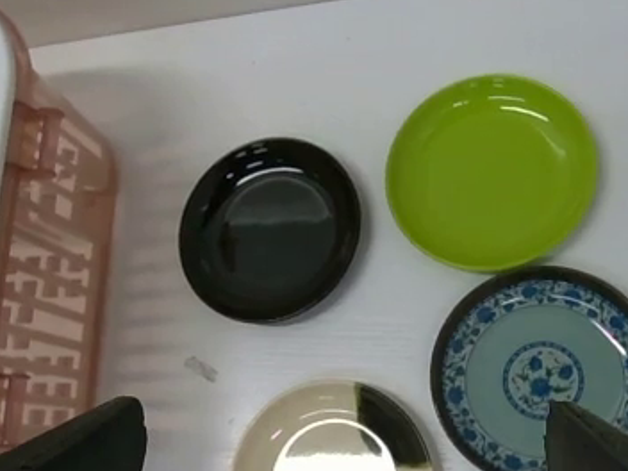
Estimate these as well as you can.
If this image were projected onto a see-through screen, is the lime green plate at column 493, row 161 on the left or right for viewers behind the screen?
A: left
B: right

A

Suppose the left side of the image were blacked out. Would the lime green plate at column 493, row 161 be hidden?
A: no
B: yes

A

